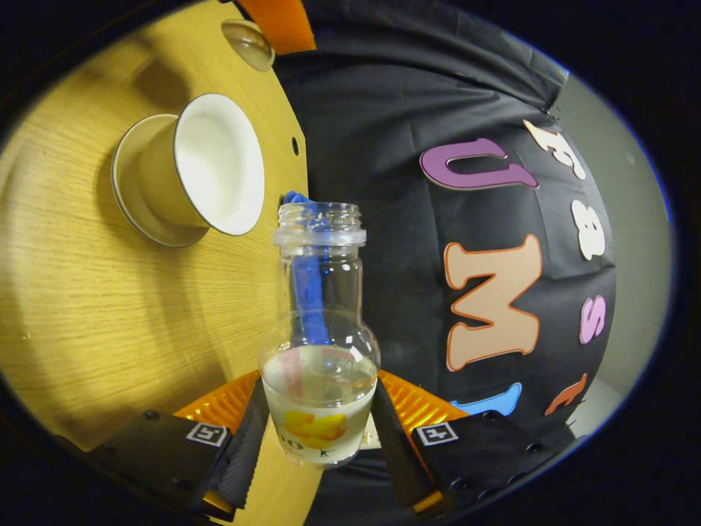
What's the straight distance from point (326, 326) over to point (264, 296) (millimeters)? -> 218 millimeters
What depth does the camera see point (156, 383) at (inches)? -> 3.6 inches
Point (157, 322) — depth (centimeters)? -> 10.9 centimeters
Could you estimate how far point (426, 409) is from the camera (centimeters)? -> 8.8 centimeters
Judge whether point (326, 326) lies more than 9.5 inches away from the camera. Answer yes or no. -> no
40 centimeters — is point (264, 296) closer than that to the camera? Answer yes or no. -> yes
